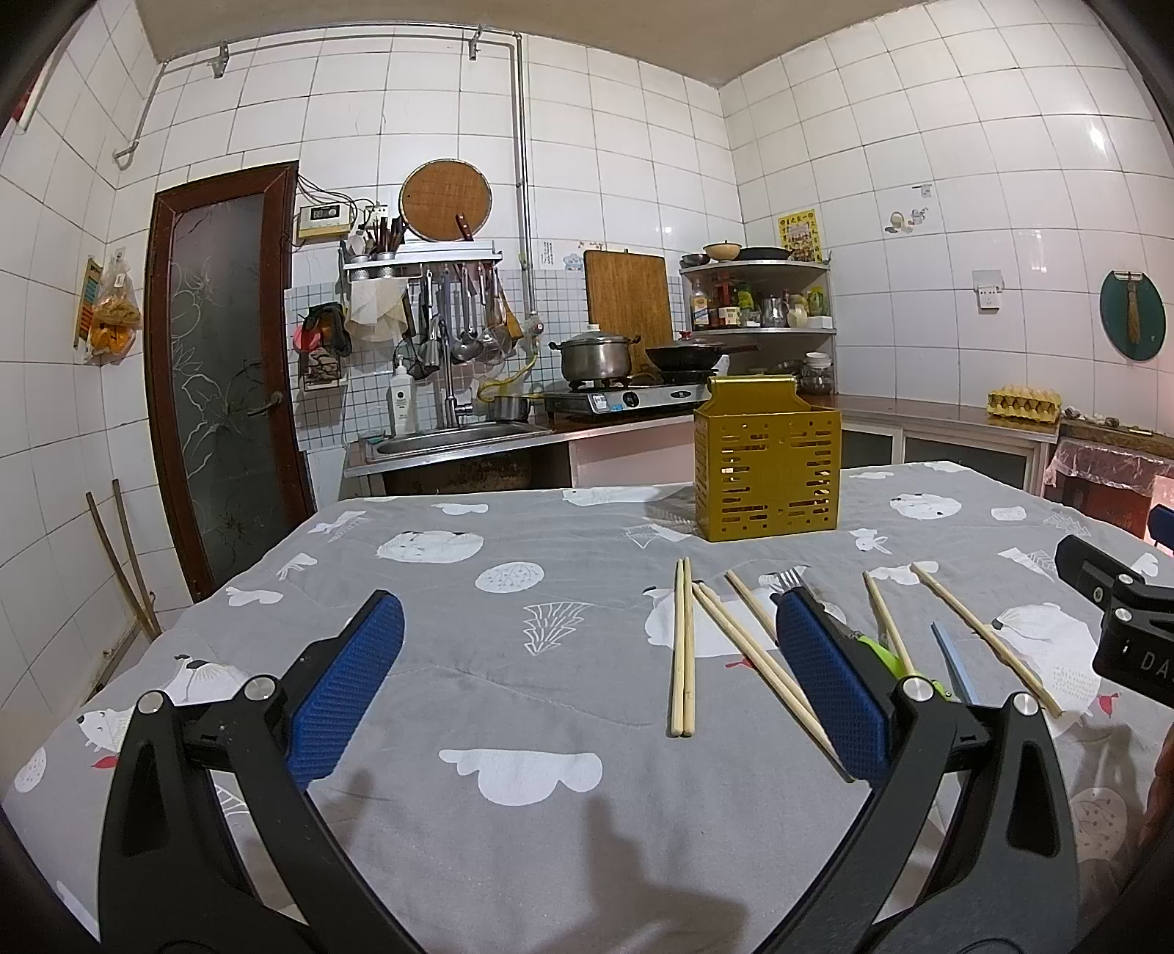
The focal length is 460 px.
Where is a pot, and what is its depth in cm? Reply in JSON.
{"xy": [595, 355], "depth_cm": 147.4}
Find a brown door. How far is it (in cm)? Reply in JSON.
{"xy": [221, 381], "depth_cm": 121.1}
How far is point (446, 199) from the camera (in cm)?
146.6
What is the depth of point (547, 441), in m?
1.208
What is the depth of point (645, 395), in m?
1.437
